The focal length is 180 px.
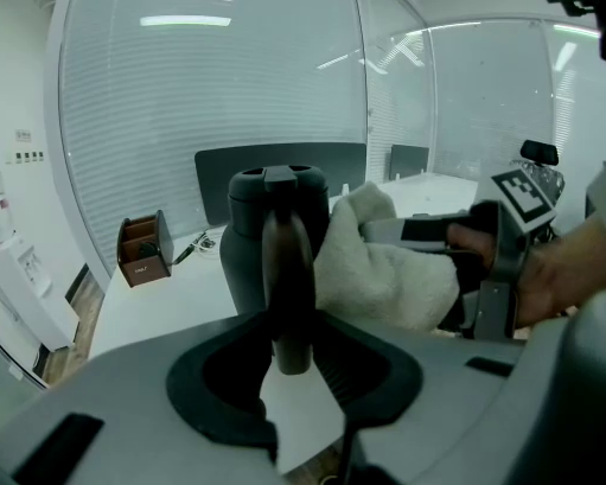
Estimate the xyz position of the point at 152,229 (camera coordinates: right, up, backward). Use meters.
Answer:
(-0.371, 0.025, -0.358)

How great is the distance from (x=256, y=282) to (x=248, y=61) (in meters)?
0.71

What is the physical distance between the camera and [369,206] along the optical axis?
0.18 metres

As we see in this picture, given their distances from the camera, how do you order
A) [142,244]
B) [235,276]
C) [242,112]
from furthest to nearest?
[242,112] → [142,244] → [235,276]

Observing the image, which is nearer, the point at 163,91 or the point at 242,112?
the point at 163,91

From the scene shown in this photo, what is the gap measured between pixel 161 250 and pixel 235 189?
326mm

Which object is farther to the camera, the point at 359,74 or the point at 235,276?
the point at 359,74

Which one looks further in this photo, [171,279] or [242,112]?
[242,112]

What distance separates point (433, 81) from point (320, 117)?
5.643 ft

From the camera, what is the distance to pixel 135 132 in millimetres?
327

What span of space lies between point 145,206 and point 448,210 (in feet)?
3.82

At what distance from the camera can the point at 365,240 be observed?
0.540 ft

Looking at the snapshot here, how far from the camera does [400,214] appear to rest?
642 mm

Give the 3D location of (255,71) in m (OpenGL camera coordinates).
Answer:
(-0.155, 0.582, -0.441)

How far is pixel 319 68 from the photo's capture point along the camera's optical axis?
1.810 ft

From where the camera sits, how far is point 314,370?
0.21 m

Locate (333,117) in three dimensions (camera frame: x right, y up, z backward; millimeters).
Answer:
(149, 563, -699)

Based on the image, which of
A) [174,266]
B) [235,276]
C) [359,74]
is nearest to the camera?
[235,276]

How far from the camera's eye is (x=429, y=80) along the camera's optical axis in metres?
1.11

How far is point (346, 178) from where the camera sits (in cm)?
85.5

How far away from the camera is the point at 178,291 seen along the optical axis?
0.32m

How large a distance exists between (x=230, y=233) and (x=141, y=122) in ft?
1.76

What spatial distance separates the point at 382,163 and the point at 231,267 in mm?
1186
